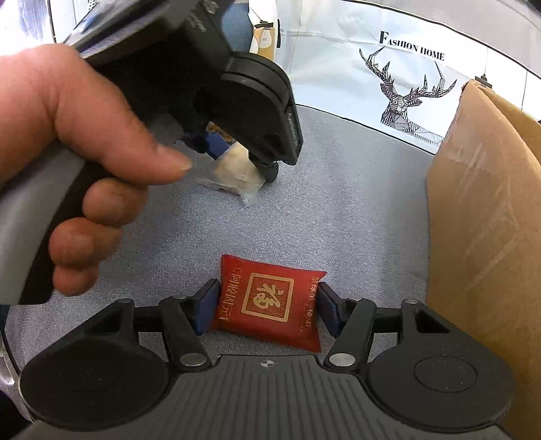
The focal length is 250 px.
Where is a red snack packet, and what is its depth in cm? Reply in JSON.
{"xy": [265, 301], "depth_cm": 12.4}
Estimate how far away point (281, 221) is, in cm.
20.4
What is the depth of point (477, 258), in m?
0.111
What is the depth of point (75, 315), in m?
0.141
